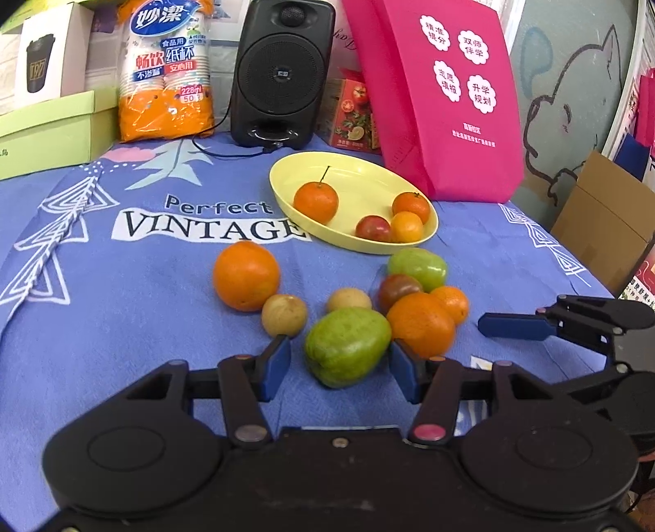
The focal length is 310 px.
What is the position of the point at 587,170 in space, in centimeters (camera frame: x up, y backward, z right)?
(35.5, -77.5, 88.8)

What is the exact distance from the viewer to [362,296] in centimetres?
18.1

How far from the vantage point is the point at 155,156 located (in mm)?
314

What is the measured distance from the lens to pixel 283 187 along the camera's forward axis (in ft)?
0.972

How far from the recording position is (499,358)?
184 mm

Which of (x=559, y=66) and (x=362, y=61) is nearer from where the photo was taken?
(x=362, y=61)

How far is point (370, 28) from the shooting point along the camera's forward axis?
1.122 ft

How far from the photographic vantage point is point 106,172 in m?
0.265

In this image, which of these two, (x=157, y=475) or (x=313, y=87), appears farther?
(x=313, y=87)

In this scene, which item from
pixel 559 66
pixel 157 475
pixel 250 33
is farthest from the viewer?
pixel 559 66

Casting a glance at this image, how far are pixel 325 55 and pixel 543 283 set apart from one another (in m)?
0.400

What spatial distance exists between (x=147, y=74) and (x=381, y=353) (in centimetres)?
44.3

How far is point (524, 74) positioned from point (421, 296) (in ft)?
2.590

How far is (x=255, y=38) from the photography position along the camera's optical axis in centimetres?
29.8

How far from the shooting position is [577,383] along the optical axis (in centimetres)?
10.6

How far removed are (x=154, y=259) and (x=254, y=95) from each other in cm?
27.4

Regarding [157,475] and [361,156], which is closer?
[157,475]

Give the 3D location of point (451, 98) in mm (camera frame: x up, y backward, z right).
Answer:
(257, -382, 169)

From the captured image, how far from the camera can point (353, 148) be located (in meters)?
0.454

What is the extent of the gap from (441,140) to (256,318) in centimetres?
33.3

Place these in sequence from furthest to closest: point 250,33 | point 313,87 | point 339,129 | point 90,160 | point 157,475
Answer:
point 339,129 → point 313,87 → point 250,33 → point 90,160 → point 157,475

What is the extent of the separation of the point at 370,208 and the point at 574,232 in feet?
3.249

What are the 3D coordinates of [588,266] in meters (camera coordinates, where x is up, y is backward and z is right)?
(0.014, -0.819, 0.895)
